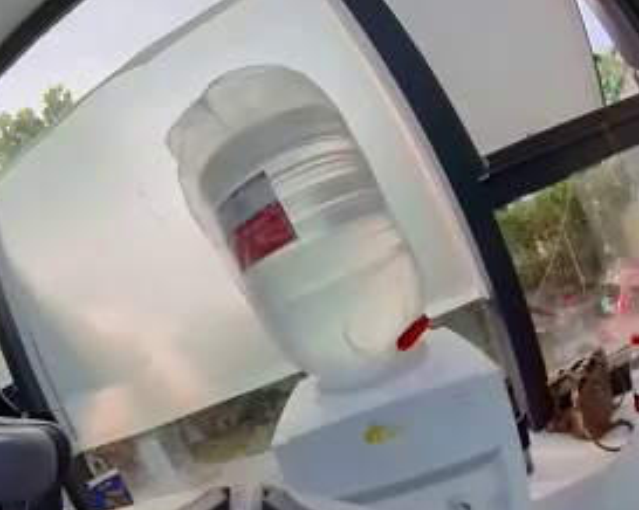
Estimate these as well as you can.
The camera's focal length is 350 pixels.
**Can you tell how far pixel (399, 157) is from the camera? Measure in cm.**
Its depth is about 103.5 centimeters.

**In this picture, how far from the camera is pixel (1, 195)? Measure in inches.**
Looks like 46.2 inches.

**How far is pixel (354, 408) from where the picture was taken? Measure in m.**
Estimated at 0.404 meters.

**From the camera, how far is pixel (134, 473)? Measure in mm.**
I'd estimate 1155 millimeters.

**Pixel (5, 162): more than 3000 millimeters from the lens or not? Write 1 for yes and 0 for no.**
0

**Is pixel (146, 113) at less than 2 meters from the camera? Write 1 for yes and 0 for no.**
1

